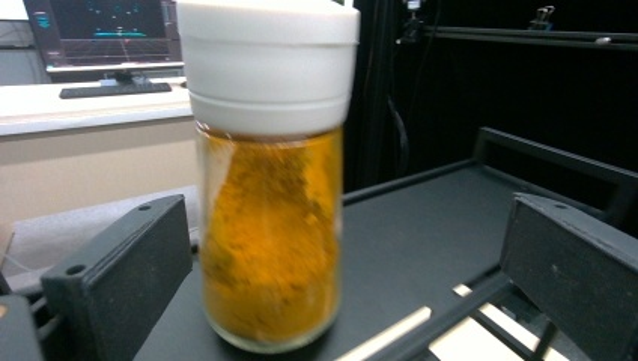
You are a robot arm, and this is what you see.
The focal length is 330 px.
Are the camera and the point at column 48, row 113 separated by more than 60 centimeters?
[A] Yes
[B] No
[A] Yes
